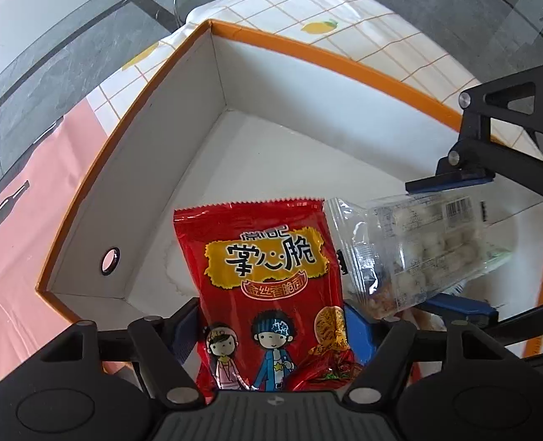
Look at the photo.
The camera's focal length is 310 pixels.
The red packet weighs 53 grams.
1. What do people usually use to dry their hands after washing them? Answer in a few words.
A towel
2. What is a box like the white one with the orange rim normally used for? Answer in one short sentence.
It is used for holding and storing things.
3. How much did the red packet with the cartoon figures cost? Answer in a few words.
Can't tell from the photo.
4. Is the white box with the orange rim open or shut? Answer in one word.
Open
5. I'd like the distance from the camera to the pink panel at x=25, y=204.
27.0 cm
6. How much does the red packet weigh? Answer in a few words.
53 grams
